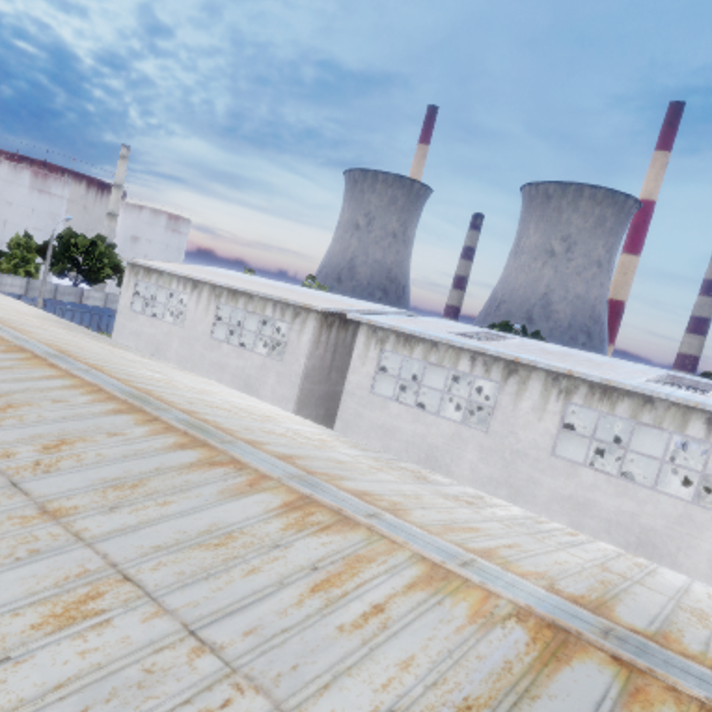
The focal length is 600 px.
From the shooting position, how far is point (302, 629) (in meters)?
5.40

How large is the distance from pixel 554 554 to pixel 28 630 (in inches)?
304

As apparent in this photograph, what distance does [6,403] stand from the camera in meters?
9.37

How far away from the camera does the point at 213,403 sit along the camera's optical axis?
1377 cm

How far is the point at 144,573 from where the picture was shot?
567cm

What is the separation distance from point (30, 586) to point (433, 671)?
3.69 meters

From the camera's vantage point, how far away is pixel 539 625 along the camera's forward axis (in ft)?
20.9

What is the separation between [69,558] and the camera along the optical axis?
5.62 m

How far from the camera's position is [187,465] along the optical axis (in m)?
8.44

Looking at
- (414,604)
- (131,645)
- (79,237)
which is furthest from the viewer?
(79,237)

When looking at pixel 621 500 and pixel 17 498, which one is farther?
pixel 621 500

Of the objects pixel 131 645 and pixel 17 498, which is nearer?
pixel 131 645

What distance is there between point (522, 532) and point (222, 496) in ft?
18.5

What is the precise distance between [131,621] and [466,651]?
308cm

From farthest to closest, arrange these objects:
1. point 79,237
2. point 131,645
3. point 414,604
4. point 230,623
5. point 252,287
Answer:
point 79,237
point 252,287
point 414,604
point 230,623
point 131,645

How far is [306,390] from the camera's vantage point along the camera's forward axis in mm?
29955

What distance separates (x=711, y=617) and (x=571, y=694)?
4.80 m

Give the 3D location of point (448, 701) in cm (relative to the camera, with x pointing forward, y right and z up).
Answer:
(493, 72, -283)

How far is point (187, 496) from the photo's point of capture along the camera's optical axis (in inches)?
294

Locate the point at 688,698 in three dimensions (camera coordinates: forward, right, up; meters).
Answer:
(5.73, 2.95, -3.10)

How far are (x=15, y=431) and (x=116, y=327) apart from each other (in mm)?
31804

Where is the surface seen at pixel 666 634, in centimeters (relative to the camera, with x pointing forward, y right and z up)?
(721, 346, -318)

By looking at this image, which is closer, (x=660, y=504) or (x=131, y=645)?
(x=131, y=645)
